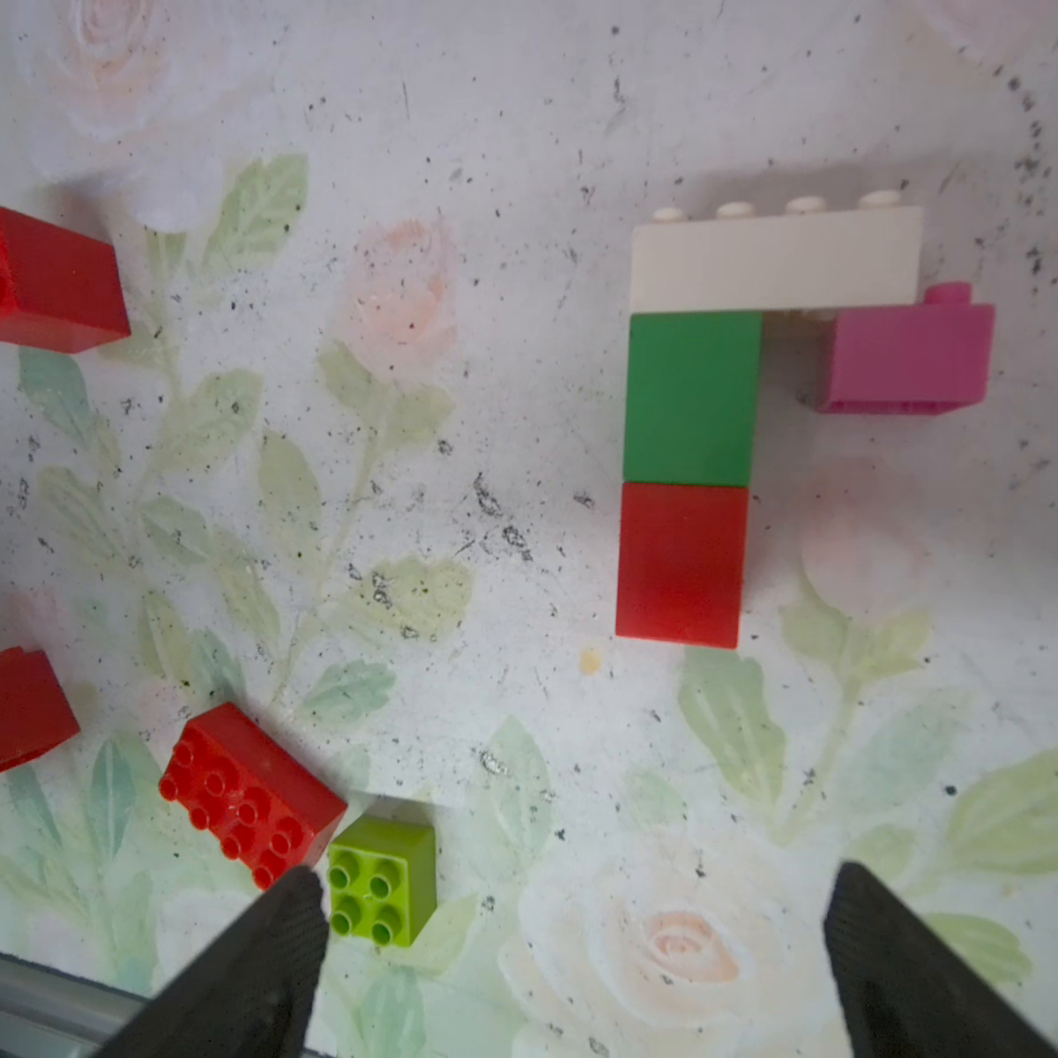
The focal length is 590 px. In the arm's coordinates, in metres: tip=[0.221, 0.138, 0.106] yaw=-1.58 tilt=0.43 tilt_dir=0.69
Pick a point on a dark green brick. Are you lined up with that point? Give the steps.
Dark green brick: at (692, 387)
Going straight down, the gripper lands at: (665, 681)
Gap right in the image ≈ 0.008 m
Gap up in the image ≈ 0.081 m
Image right, in the arm's axes = (cos(yaw), sin(yaw)) = (cos(-1.58), sin(-1.58)) = (-0.009, -1.000)
Image up, in the arm's axes = (-sin(yaw), cos(yaw)) = (1.000, -0.009)
Move = gap right · image right + gap up · image up = 0.008 · (-0.009, -1.000) + 0.081 · (1.000, -0.009) = (0.081, -0.009) m
Goal = tip + move = (0.221, 0.138) + (0.081, -0.009) = (0.302, 0.129) m
Length of the move = √(0.081² + (-0.009)²) = 0.081 m
Lined up (within 0.02 m)? 0.081 ≥ 0.02, so no
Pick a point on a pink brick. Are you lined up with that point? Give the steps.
Pink brick: at (910, 354)
Going straight down, the gripper lands at: (665, 681)
Gap right in the image ≈ 0.056 m
Gap up in the image ≈ 0.087 m
Image right, in the arm's axes = (cos(yaw), sin(yaw)) = (cos(-1.58), sin(-1.58)) = (-0.009, -1.000)
Image up, in the arm's axes = (-sin(yaw), cos(yaw)) = (1.000, -0.009)
Move = gap right · image right + gap up · image up = 0.056 · (-0.009, -1.000) + 0.087 · (1.000, -0.009) = (0.086, -0.057) m
Goal = tip + move = (0.221, 0.138) + (0.086, -0.057) = (0.307, 0.081) m
Length of the move = √(0.086² + (-0.057)²) = 0.103 m
Lined up (within 0.02 m)? 0.103 ≥ 0.02, so no
